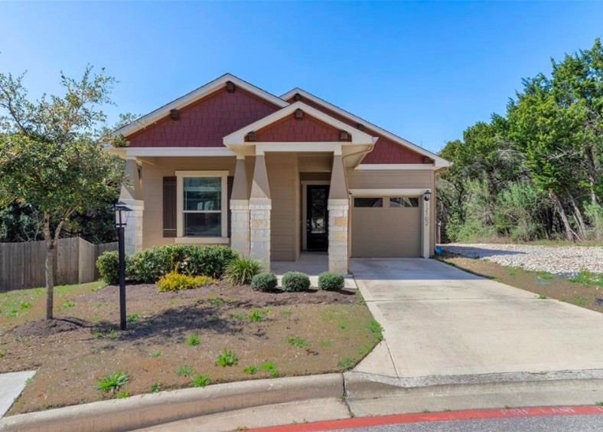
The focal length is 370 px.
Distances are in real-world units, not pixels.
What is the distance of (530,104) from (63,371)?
24171 millimetres

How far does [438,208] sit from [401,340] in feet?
73.9

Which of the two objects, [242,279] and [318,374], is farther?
[242,279]

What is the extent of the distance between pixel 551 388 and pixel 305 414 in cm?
247

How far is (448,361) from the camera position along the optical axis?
13.6 ft

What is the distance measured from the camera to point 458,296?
7047mm

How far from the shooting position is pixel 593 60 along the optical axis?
20.3 metres

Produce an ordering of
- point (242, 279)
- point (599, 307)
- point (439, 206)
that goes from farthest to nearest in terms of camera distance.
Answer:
point (439, 206), point (242, 279), point (599, 307)

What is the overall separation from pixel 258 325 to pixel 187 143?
636 cm

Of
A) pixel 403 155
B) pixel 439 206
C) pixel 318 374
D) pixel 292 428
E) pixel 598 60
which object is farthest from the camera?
pixel 439 206

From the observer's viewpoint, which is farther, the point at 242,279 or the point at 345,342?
the point at 242,279

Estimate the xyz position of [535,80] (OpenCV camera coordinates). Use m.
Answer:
(15.13, -8.74, 23.69)

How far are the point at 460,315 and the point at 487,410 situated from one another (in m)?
2.64

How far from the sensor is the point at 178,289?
768 cm

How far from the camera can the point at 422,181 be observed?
43.5ft

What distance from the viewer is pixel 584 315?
18.7ft

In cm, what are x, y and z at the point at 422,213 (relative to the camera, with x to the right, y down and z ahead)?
(446, -10, 1355)

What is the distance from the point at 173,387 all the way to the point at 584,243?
21158 millimetres

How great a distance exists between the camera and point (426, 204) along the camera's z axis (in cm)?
1331

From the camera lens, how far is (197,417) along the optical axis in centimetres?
330

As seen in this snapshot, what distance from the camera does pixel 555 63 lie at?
22.3m

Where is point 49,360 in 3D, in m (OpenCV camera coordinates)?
(-2.87, 1.64, 4.17)

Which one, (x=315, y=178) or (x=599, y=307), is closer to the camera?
(x=599, y=307)
